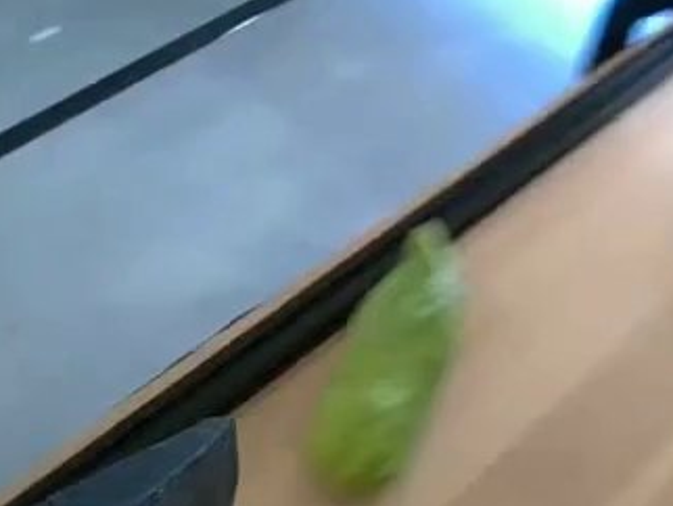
1. Given the gripper's current pointing direction, how far ahead of the fingertips is the cucumber at (400,348)?
179 millimeters.
2. Must the end effector translate rightward to align with the cucumber at (400,348)? Return a boolean.
False
